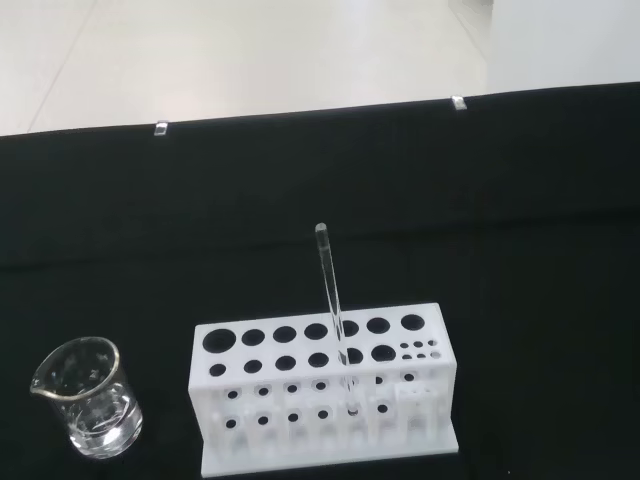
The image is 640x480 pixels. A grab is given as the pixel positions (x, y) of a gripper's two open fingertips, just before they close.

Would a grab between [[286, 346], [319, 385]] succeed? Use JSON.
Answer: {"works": false, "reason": "too_narrow"}

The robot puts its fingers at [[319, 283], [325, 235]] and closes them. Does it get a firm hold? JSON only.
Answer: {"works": true}

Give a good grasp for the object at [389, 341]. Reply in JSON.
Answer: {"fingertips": [[312, 244], [315, 275]]}

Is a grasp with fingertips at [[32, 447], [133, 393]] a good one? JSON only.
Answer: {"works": false, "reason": "slips"}

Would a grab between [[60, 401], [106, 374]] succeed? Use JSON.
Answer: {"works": false, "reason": "too_narrow"}

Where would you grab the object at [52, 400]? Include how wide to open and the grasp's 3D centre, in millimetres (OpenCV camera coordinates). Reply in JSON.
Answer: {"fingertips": [[32, 414], [132, 362]], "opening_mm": 90, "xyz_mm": [-210, 130, 543]}

